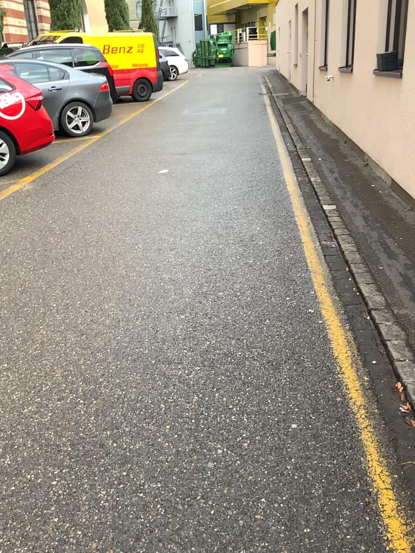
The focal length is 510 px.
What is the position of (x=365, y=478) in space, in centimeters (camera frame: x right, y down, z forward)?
(59, 76, 192)

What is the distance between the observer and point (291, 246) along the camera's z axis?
13.6 feet

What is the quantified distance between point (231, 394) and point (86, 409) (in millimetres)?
663

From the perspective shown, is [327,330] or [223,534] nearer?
[223,534]

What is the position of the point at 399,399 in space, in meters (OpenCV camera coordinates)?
(0.87, 0.56, 2.33)

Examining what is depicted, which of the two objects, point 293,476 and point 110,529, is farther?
point 293,476

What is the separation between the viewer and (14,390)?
248cm

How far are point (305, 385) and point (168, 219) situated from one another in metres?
2.56

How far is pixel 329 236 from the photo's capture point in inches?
169

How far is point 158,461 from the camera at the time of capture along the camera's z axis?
2.03 m

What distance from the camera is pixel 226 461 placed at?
6.61 ft

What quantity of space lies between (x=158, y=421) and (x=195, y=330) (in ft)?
2.58

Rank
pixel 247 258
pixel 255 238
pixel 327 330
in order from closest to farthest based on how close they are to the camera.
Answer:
1. pixel 327 330
2. pixel 247 258
3. pixel 255 238

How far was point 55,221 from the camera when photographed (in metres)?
4.73

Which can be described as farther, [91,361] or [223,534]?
[91,361]

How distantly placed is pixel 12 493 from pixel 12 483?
0.05 meters

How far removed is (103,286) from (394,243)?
220 cm

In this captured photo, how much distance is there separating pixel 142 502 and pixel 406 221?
3378 mm

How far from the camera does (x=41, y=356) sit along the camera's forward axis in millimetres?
2732

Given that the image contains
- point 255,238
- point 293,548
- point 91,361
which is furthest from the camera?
point 255,238

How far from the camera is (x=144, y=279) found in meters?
3.57

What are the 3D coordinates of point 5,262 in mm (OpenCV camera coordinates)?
(-1550, -105, 3921)

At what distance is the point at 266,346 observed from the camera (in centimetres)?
277
